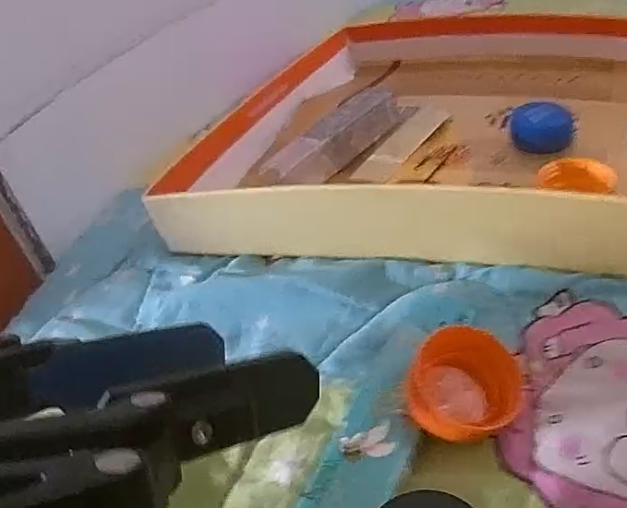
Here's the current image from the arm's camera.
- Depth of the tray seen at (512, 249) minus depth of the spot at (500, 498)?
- around 5.9 centimetres
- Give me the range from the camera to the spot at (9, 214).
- around 29.8 centimetres
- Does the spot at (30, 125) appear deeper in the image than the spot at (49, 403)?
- yes
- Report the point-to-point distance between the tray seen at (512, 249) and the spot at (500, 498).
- around 8.8 centimetres
